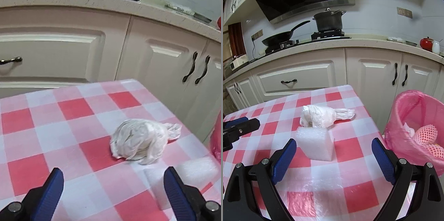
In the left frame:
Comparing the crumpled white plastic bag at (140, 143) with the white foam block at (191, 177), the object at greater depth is the crumpled white plastic bag.
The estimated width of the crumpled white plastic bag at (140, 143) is 83 millimetres.
